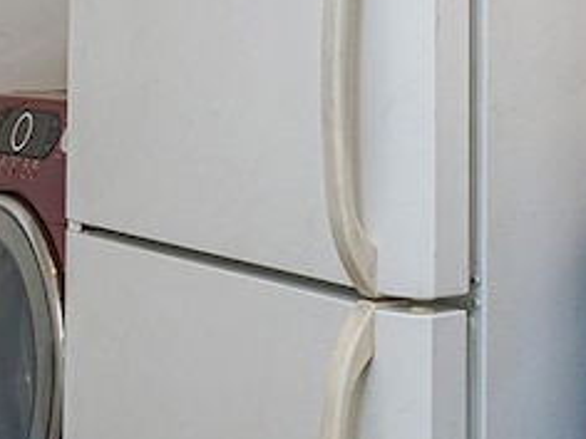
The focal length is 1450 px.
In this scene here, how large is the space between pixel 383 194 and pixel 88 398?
67 cm

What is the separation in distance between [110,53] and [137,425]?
44 cm

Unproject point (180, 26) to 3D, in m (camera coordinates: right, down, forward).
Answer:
(-0.12, -0.21, 1.58)

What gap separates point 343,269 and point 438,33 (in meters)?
0.23

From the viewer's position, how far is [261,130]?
1.43 m

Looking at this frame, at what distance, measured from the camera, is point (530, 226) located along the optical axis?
4.29 feet

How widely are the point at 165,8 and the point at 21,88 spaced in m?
1.20

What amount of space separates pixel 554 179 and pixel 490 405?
21 centimetres

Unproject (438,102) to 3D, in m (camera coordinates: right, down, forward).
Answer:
(0.13, -0.10, 1.24)

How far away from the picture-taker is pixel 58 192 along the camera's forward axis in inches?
84.5

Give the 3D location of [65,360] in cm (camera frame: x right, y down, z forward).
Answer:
(-29, 18, 193)

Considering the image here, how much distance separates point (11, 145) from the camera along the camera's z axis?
233cm

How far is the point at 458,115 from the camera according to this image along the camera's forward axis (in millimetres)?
1259

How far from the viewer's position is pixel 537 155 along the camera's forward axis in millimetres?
1307

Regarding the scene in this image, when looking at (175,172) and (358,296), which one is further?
(175,172)

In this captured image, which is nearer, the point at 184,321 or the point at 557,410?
the point at 557,410

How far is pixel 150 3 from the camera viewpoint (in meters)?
1.64

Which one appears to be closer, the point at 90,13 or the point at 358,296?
the point at 358,296

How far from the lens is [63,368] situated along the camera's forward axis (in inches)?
80.7

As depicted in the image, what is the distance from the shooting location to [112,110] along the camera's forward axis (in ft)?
5.70

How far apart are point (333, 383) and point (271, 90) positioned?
296 mm
